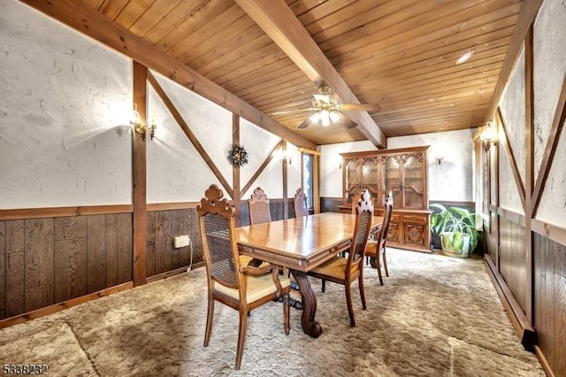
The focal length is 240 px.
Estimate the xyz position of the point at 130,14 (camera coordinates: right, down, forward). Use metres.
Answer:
(-1.64, -1.87, 2.56)

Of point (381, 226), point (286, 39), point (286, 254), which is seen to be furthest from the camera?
point (381, 226)

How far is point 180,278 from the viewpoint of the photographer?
10.6ft

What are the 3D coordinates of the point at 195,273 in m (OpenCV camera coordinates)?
(-1.27, 1.22, 3.44)

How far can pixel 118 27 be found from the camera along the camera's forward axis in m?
2.75

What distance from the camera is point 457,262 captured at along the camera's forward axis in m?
3.80

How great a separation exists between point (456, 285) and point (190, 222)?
3666mm

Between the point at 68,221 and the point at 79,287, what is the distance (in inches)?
27.9

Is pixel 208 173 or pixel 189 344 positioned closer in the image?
pixel 189 344

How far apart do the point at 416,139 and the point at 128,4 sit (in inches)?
202

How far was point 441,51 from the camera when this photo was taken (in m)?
2.60

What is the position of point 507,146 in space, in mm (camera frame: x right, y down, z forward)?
(2419, -453, 2570)

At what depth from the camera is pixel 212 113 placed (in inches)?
153

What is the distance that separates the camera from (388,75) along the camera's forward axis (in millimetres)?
3100

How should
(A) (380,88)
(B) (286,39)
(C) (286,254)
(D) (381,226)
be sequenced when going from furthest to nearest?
(A) (380,88) > (D) (381,226) > (B) (286,39) > (C) (286,254)

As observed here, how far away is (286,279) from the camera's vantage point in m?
1.93

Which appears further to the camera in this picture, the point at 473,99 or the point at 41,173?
the point at 473,99

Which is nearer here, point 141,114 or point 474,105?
point 141,114

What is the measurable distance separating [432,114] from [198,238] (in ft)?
14.4

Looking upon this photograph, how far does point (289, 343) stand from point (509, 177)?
9.19 ft

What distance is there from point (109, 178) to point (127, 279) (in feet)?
4.07

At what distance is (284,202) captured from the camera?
5.45 m

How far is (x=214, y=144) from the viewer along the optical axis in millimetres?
3941
